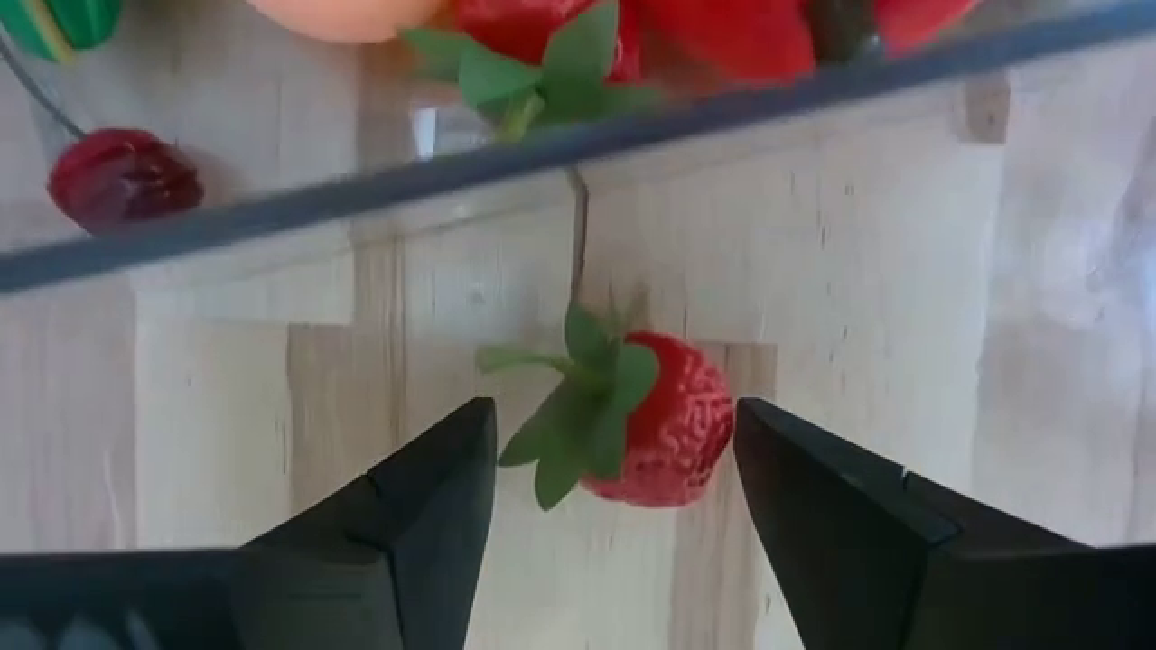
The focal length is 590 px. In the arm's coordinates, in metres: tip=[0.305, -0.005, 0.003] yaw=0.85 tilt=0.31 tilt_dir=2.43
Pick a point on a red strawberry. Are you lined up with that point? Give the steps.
Red strawberry: at (643, 425)
Where the gripper would land: (632, 422)
Offset right in the picture ≈ 0.001 m
Offset up in the picture ≈ 0.002 m
Picture right, in the arm's axes = (cos(yaw), sin(yaw)) = (cos(0.85), sin(0.85)) = (0.660, 0.751)
Picture up, in the arm's axes = (-sin(yaw), cos(yaw)) = (-0.751, 0.660)
Move = offset right * picture right + offset up * picture up = 0.001 * (0.660, 0.751) + 0.002 * (-0.751, 0.660) = (-0.001, 0.002) m
New position = tip + move = (0.305, -0.005) + (-0.001, 0.002) = (0.304, -0.003) m
Length of the move = sqrt((-0.001)^2 + 0.002^2) = 0.002 m
Lined up (within 0.02 m)? 0.002 < 0.02, so yes
